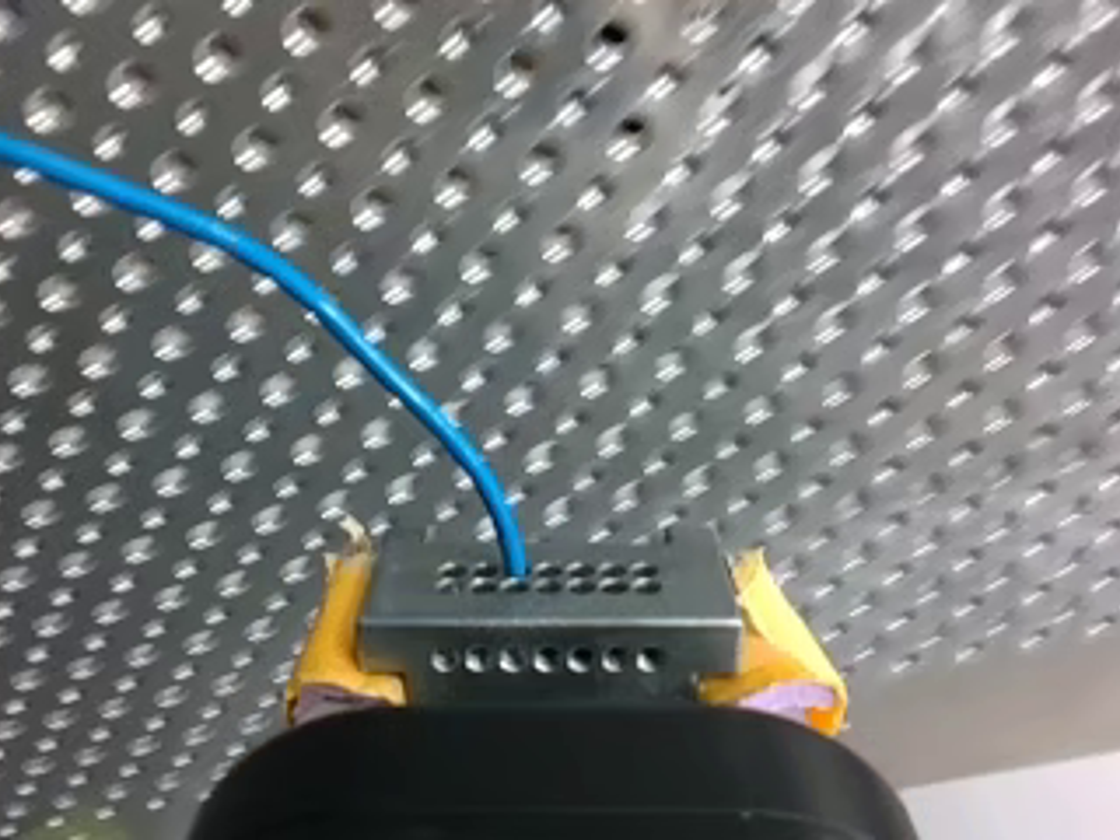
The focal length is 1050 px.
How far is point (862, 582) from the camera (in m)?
0.317
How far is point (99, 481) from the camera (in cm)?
29.0
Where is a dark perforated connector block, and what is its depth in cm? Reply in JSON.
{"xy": [603, 631], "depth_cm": 11.1}
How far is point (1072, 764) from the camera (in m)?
0.373
